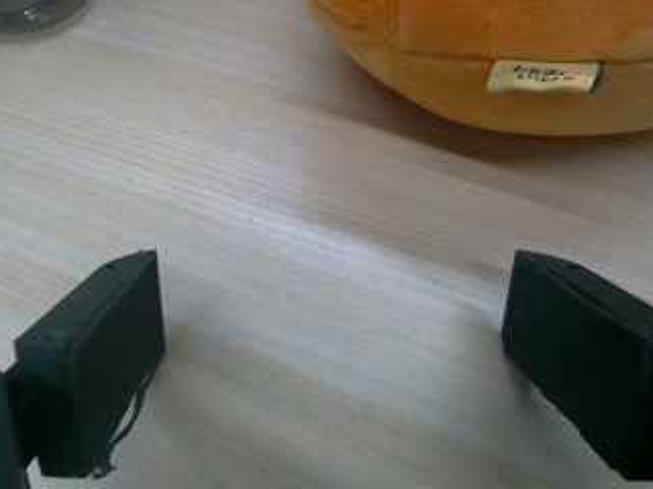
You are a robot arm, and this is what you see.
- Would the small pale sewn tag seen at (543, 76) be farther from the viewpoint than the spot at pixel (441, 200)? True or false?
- False.
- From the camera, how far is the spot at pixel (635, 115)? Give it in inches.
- Approximately 4.2 inches.
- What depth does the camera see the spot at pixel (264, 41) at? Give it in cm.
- Approximately 15.6 centimetres.
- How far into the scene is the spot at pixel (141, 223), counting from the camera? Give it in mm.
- Approximately 119 millimetres.
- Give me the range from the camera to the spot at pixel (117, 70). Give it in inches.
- Approximately 5.8 inches.
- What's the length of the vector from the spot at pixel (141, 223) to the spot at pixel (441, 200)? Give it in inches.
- Approximately 3.3 inches.
